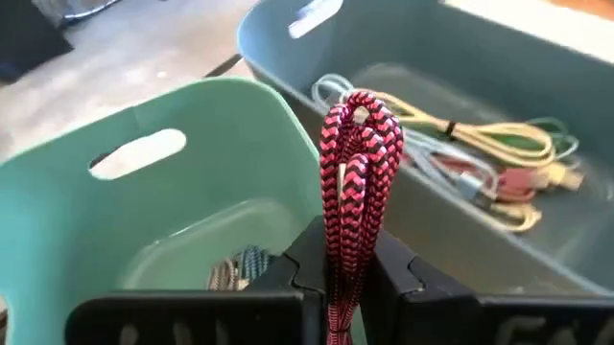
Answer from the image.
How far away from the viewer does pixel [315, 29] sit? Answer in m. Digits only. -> 0.270
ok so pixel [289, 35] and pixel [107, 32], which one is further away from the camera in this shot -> pixel [107, 32]
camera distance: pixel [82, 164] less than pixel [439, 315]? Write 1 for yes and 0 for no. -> 0
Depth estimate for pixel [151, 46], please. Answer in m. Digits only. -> 2.008
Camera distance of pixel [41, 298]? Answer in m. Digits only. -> 0.181
